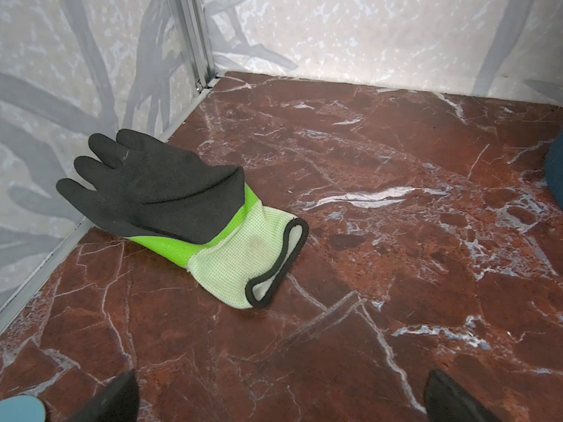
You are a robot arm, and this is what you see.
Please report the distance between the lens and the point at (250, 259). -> 8.3 inches
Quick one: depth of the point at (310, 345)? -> 6.9 inches
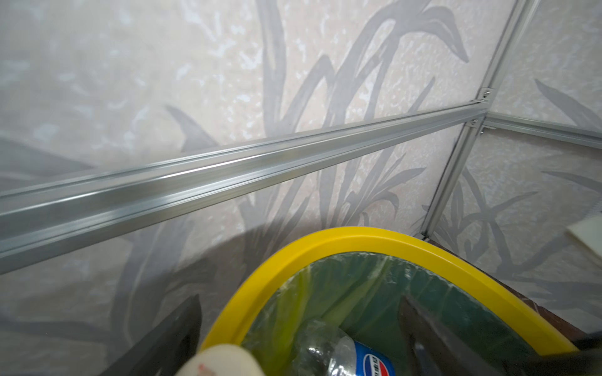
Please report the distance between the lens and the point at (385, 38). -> 10.2 inches
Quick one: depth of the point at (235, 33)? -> 6.2 inches
